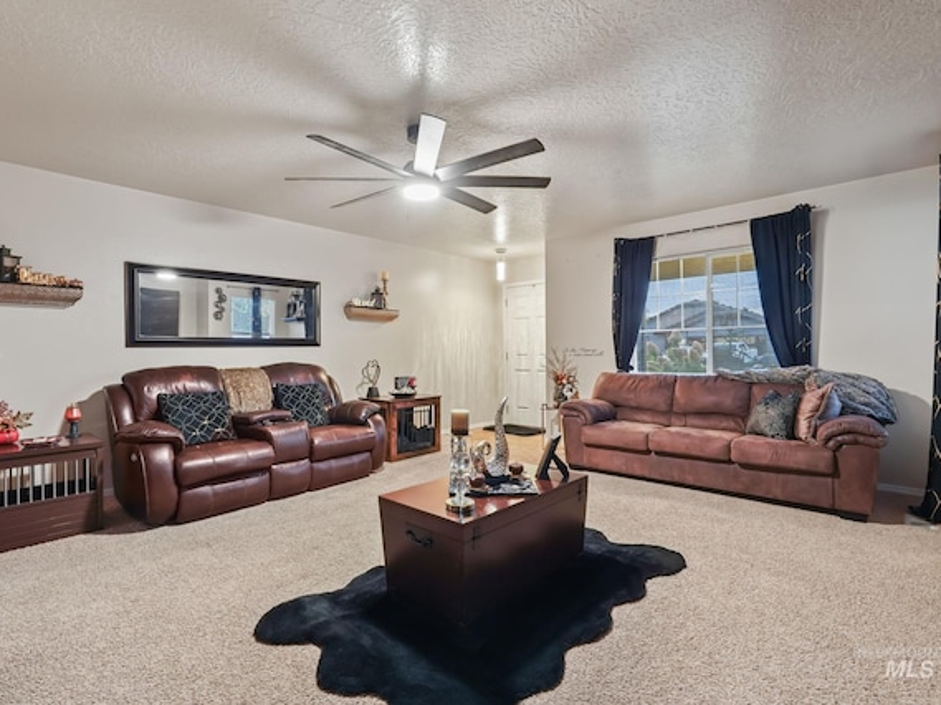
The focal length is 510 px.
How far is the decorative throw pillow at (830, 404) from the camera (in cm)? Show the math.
Edges: (834, 385), (820, 420)
True span ≈ 27.3 cm
Apparent span = √((834 - 820)² + (420 - 385)²) = 38 px
Distance from the camera = focal length · true span / apparent span = 510 · 27.3 / 38 = 366.4 cm
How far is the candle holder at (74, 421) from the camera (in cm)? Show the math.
Edges: (72, 403), (72, 439)
True span ≈ 25.8 cm
Apparent span = 439 - 403 = 36 px
Distance from the camera = focal length · true span / apparent span = 510 · 25.8 / 36 = 365.5 cm
